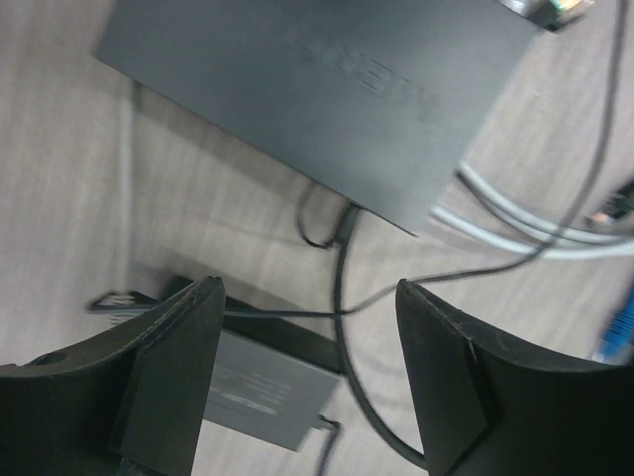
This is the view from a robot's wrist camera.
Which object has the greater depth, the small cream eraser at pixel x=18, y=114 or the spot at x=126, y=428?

no small cream eraser in this image

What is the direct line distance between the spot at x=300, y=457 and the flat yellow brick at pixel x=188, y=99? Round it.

no flat yellow brick visible

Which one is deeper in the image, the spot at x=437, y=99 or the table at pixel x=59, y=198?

the table at pixel x=59, y=198

